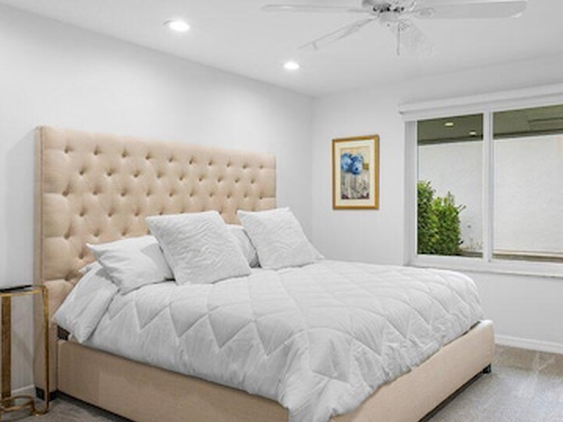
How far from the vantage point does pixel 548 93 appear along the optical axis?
385 cm

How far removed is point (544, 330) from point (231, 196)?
288cm

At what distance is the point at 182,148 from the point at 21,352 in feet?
5.81

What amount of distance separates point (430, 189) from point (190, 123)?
90.7 inches

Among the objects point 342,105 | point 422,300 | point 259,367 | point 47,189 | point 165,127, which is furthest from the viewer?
point 342,105

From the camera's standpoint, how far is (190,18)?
11.1 ft

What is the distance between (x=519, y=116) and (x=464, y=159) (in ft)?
2.03

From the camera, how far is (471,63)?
13.6ft

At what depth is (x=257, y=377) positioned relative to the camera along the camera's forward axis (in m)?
2.22

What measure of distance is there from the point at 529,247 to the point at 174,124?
10.4 feet

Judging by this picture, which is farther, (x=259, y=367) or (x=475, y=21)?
(x=475, y=21)

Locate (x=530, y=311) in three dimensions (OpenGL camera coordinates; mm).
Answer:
(2089, -842, -4034)

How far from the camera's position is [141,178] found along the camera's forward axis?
12.8 feet

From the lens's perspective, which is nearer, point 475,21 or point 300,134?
point 475,21

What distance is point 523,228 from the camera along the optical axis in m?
4.26

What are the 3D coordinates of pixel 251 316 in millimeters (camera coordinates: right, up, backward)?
(-128, -482, -2378)

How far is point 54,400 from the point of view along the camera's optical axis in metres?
3.37

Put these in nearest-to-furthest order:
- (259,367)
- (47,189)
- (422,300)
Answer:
(259,367)
(422,300)
(47,189)

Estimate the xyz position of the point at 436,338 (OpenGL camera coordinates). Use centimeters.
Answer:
(88, -72, -279)

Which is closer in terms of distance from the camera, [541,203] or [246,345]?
[246,345]

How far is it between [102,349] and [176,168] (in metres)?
1.56

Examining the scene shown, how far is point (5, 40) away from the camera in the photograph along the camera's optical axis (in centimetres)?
331

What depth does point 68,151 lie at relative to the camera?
11.5 feet
